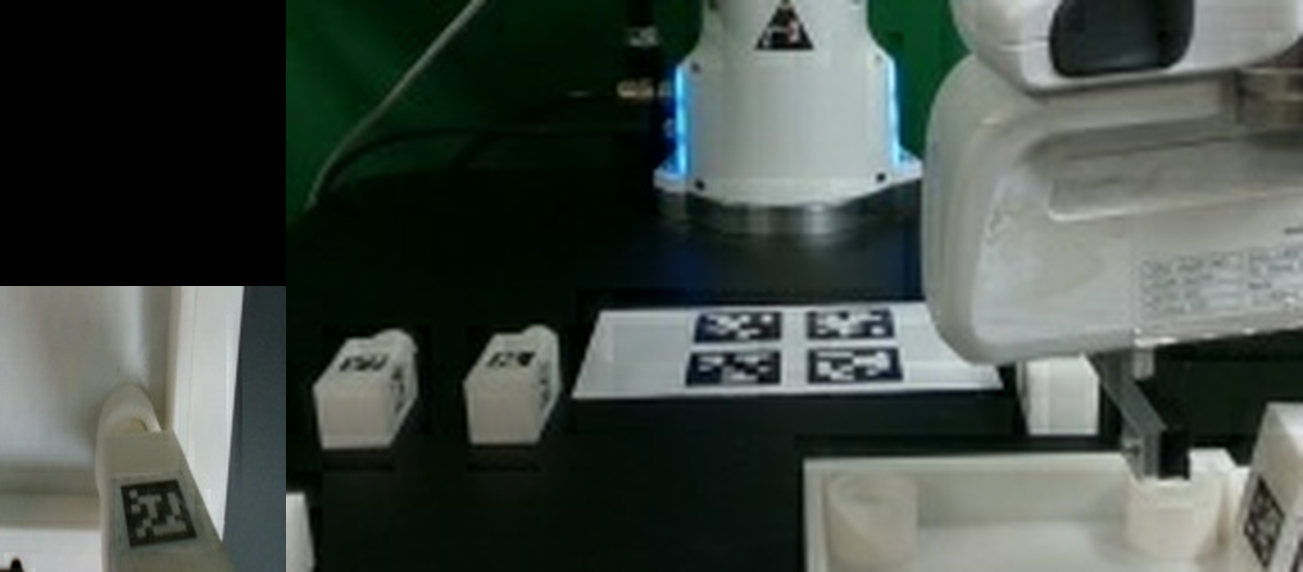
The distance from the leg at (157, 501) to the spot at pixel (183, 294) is 5.8 centimeters.
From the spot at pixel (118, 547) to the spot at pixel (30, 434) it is 9.0 centimeters.
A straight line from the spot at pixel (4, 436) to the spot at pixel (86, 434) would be 4.1 centimeters long.
